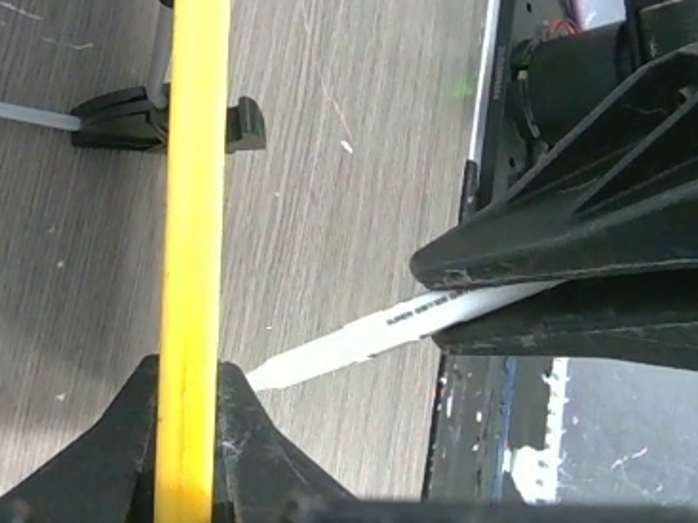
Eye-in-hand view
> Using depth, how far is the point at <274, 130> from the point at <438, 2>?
156 millimeters
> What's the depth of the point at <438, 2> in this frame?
458 millimeters
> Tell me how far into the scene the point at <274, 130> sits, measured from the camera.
351 millimeters
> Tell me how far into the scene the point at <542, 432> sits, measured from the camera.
512 millimeters
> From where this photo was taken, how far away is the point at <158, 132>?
285 millimeters
